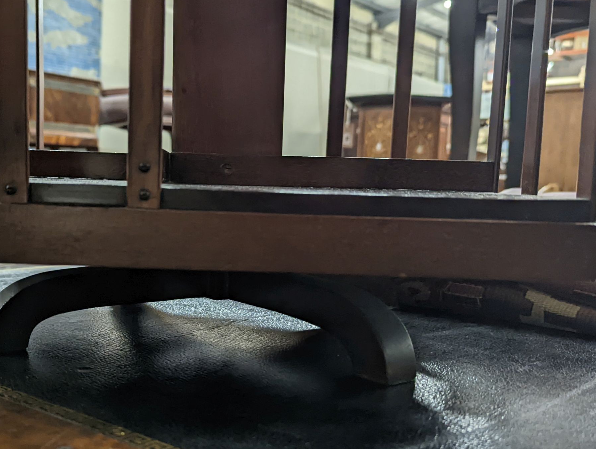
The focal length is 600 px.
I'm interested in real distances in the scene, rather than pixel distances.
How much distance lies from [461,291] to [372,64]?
8.60m

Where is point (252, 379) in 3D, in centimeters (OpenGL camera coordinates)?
(-5, -18, -69)

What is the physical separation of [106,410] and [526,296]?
753mm

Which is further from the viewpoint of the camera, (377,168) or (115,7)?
(115,7)

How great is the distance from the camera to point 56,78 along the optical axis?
8.49 ft

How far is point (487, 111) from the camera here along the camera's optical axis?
7.51 m

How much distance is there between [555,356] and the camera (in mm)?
881

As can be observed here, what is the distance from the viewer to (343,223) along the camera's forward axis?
553mm

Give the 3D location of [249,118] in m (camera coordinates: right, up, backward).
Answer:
(-0.08, 0.16, -0.95)

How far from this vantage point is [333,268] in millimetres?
554

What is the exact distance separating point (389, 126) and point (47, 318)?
13.5ft

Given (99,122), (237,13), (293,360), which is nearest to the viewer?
(293,360)

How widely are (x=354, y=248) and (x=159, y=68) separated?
24cm

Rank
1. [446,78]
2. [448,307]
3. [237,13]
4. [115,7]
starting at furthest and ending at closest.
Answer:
[446,78], [115,7], [448,307], [237,13]

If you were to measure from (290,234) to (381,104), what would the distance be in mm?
4355

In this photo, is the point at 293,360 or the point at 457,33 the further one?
the point at 457,33

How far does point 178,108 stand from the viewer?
0.94m

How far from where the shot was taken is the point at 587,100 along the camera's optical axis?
24.3 inches

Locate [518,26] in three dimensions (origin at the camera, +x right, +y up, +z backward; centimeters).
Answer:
(80, 73, -240)

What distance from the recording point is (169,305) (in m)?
1.13

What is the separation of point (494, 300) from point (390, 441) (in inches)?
24.0

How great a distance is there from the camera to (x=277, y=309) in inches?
30.8

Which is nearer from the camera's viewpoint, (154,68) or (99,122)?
(154,68)
